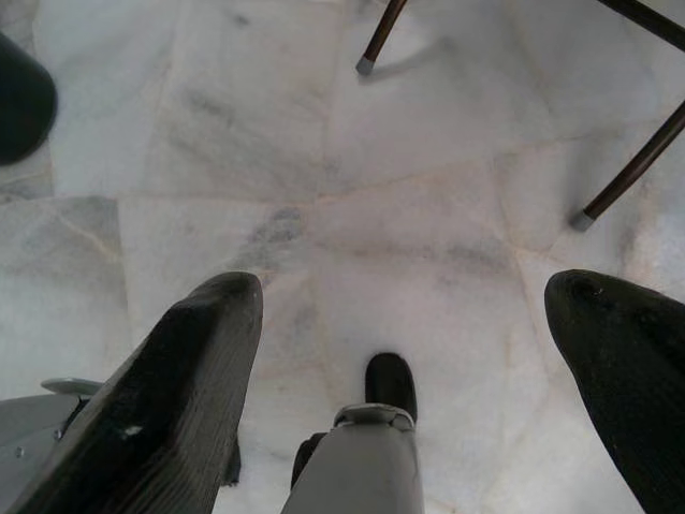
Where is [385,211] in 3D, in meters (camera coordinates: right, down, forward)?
(0.066, -0.071, 0.676)

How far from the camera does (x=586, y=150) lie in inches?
25.36

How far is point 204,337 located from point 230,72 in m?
0.774

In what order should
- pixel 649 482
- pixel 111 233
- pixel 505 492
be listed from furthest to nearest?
pixel 111 233 → pixel 505 492 → pixel 649 482

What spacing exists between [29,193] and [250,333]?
92.0 cm

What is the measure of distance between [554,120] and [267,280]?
50.7 centimetres

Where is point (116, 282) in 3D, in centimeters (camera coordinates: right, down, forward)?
(-39.2, 4.4, 74.4)

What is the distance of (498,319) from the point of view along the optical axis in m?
0.637

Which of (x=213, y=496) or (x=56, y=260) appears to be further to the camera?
(x=56, y=260)

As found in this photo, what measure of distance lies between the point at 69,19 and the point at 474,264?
896 millimetres

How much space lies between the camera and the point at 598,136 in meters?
0.643

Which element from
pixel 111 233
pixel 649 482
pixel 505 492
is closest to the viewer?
pixel 649 482

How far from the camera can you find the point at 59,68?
0.834m

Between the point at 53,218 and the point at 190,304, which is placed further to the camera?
the point at 53,218

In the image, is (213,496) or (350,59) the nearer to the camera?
(213,496)

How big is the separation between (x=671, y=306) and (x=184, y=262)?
724 mm

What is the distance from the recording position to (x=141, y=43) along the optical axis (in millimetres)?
795

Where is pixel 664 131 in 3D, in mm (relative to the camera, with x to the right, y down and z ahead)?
(395, -155, 531)

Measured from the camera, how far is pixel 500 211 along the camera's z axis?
0.653 m

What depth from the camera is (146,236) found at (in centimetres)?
73.9

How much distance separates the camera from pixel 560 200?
2.112 ft

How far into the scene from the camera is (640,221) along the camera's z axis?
2.057ft
